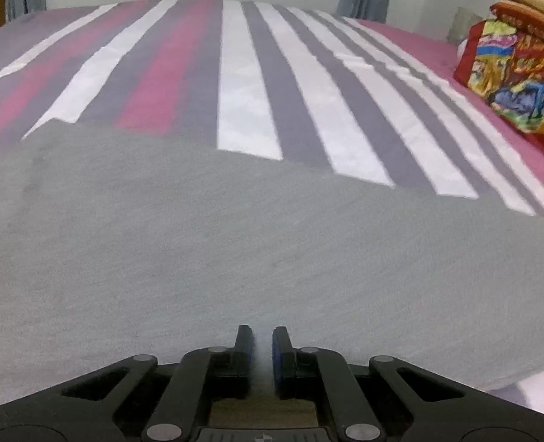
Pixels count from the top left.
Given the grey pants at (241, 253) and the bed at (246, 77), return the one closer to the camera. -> grey pants
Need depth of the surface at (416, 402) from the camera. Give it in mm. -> 66
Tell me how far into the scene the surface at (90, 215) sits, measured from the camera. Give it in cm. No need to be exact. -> 22
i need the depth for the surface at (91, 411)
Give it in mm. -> 58
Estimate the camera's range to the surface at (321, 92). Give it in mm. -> 448
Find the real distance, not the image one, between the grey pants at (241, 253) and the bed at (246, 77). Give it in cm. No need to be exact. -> 32
